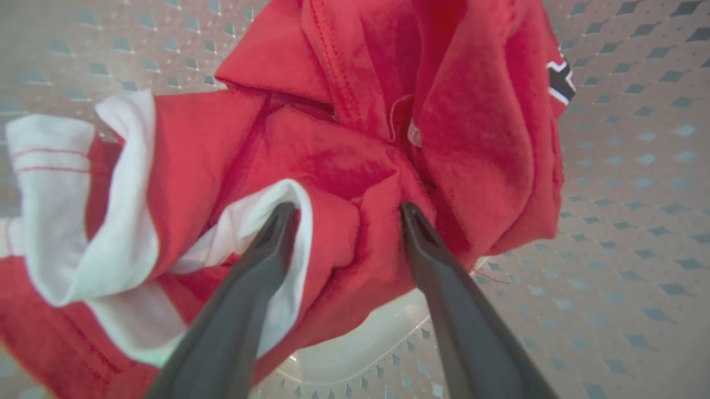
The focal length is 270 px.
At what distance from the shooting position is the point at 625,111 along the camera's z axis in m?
0.128

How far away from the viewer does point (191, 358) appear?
2.13 inches

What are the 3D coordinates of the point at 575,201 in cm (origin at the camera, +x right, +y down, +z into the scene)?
(12.4, 0.5, 14.9)

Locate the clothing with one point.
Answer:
(344,160)

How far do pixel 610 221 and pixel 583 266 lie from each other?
2.7 cm

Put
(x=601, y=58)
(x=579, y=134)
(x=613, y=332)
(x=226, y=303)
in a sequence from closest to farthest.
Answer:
(x=226, y=303)
(x=613, y=332)
(x=601, y=58)
(x=579, y=134)

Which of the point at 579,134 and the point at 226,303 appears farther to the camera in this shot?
the point at 579,134

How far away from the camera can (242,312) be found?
2.60 inches

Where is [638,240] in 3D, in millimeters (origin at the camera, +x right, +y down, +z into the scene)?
(126, 21, 114)

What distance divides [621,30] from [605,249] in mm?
101

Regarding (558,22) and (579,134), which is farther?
(579,134)

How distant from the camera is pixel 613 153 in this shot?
5.40 inches

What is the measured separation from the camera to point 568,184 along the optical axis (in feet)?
0.515

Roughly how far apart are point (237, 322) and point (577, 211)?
0.564 feet

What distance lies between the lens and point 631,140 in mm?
129

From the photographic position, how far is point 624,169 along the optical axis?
13.1cm

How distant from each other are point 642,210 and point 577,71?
0.251 ft

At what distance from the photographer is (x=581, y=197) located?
0.147 meters
